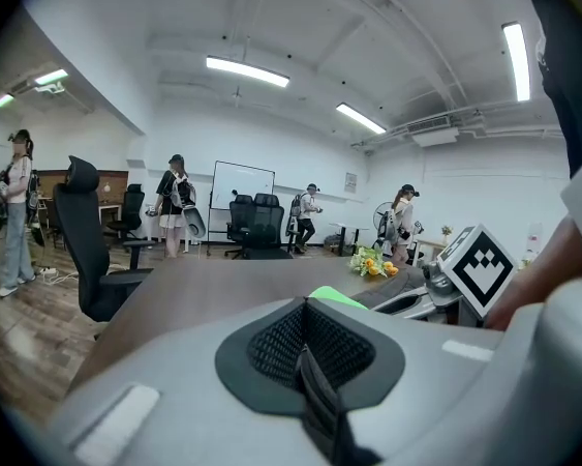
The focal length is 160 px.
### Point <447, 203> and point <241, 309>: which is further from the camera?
Point <447, 203> lies farther out.

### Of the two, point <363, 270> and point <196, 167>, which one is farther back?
Point <196, 167>, it's more distant.

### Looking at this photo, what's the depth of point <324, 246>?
Approximately 13.6 feet.

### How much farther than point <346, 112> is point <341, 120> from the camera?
Roughly 3.0 feet.

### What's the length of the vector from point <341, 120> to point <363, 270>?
Straight line: 12.4 feet.

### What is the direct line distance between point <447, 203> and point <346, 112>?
It comes to 9.0 feet.

